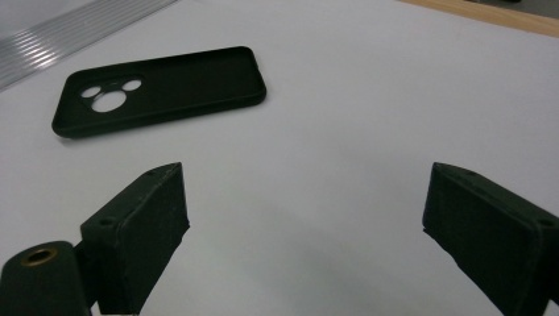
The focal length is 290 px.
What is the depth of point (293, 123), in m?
0.223
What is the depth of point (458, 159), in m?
0.195
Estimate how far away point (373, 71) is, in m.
0.259
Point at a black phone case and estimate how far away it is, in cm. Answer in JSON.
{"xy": [198, 83], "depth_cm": 25.5}
